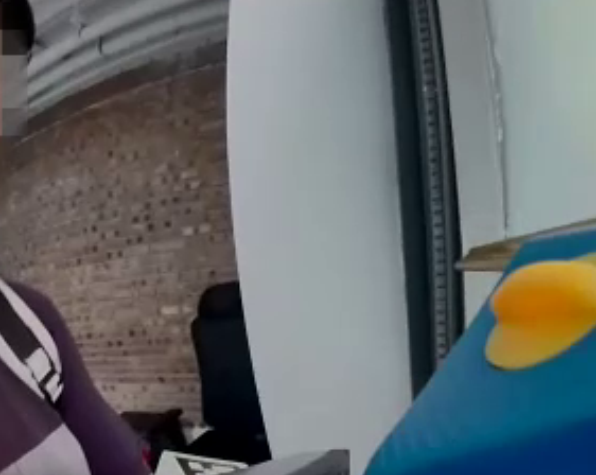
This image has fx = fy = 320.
**the point at <287, 138> or the point at <234, 357> nearer to camera**
The point at <287, 138>.

**Of the point at <219, 225> and the point at <336, 268>, which lies nearer to the camera?**
The point at <336, 268>.

**Give the depth of the point at <293, 45> relative to the camera. A rough figure will do. Don't use digits.**
Forty-six centimetres.

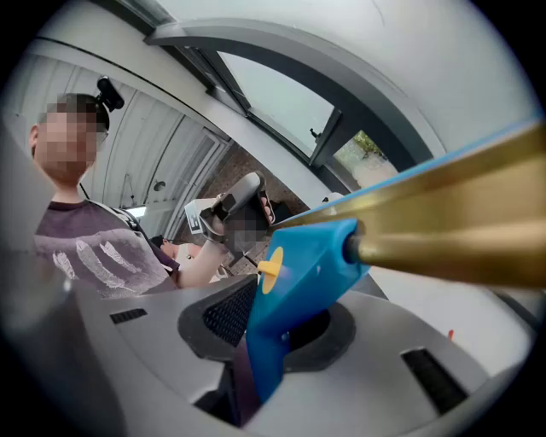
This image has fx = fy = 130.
**Of the point at <354, 179> and the point at <186, 163>, which lies nearer to the camera?**
The point at <354, 179>.

**Give the depth of the point at <193, 153> relative to the camera. A rough figure will do. Don't use digits.**
Two hundred four centimetres.

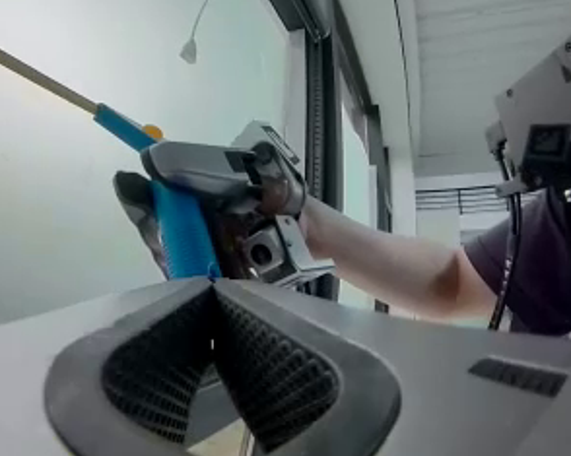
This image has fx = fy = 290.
**Of the point at <183, 266> and the point at <65, 72>, which lies nearer to the camera?**
The point at <183, 266>.

**Give the depth of the point at <395, 214> relative to the camera. A rough figure will do. Don't use digits.**
Three hundred five centimetres.

